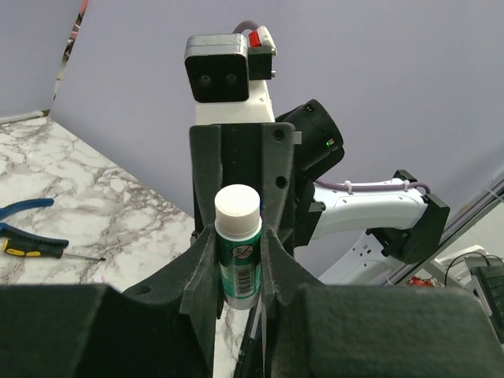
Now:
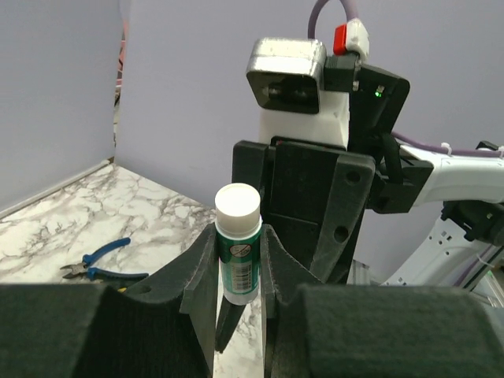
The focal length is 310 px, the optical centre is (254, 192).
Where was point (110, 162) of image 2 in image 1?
[44, 115]
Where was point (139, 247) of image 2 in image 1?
[62, 212]
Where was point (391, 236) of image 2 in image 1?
[319, 248]
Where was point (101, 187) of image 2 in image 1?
[28, 139]
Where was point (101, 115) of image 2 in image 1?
[46, 60]
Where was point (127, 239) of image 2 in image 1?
[50, 201]
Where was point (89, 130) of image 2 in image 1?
[27, 72]
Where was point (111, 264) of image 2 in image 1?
[25, 224]
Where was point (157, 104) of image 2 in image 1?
[114, 66]
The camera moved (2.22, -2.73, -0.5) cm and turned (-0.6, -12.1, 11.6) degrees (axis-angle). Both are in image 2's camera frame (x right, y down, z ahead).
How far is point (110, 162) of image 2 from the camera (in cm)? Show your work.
Match in image 1: (44, 115)
Lens distortion: small
Without the rotation = (44, 115) rotated by (0.6, 12.1, -11.6) degrees = (118, 153)
Disparity in y = 153 - 162 = -9 px, too small to triangulate
Depth by eye ≈ 96.0 cm
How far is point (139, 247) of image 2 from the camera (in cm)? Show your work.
Match in image 1: (62, 212)
Lens distortion: small
Without the rotation = (62, 212) rotated by (0.6, 12.1, -11.6) degrees = (150, 235)
Disparity in y = 235 - 247 = -12 px
Pixels from centre = 235 - 192 = 43 px
Depth = (focal length · move down - pixels from centre · move ahead) / disparity = (310 · (-2.73) - 43 · (-0.5)) / (-12) = (-846.3 - (-21.5)) / (-12) = -824.8 / (-12) = 68.7 cm
